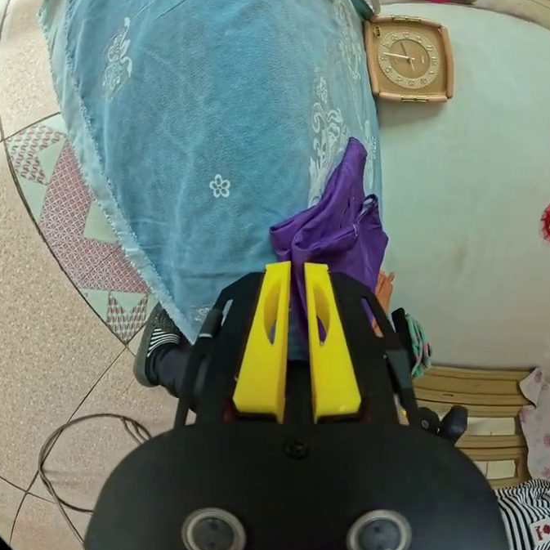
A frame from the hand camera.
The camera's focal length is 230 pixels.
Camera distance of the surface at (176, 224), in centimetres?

Looks like 27.2 centimetres.

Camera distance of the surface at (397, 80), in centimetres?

Looks like 65.0 centimetres.

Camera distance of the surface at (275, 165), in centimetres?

Looks like 20.0 centimetres.

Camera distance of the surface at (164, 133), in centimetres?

Looks like 19.6 centimetres.

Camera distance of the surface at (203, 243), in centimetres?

Looks like 26.4 centimetres.

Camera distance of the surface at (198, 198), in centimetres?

Looks like 22.7 centimetres.

